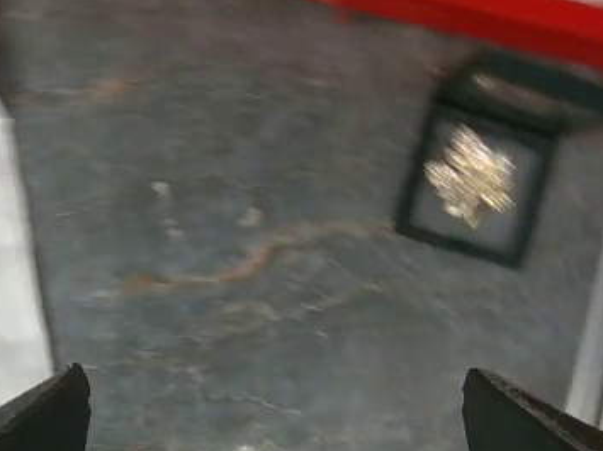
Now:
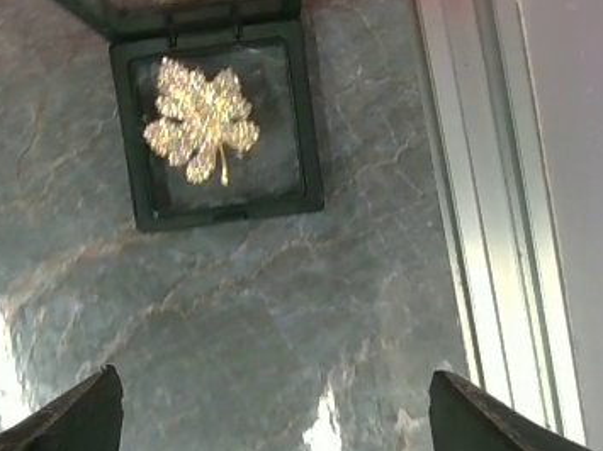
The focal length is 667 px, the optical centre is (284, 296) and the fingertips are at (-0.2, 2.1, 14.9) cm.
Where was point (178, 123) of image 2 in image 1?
[454, 171]
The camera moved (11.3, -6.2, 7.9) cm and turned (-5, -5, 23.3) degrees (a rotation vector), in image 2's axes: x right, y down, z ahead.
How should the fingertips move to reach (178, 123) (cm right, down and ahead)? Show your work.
Match in image 1: (454, 171)
Lens distortion: small
Without the rotation = (454, 171) rotated by (5, 5, -23.3) degrees = (442, 35)
Parallax in x = 442 - 178 = 264 px
Pixels from centre = 442 - 284 = 158 px
Depth = (focal length * move right - pixels from centre * move ahead) / parallax = (667 * 11.3 - 158 * 7.9) / 264 = (7537.1 - 1248.2) / 264 = 6288.9 / 264 = 23.8 cm
Right of the camera = (x - centre x) * depth / focal length = (178 - 284) * 23.8 / 667 = -3.8 cm
Down from the camera = (y - centre y) * depth / focal length = (123 - 296) * 23.8 / 667 = -6.2 cm
From the fingertips = (right, down, depth) - fingertips = (-3.8, -6.2, 23.8) - (-0.2, 2.1, 14.9) = (-3.6, -8.3, 8.9) cm
Would closing now pinch that exact spot? no
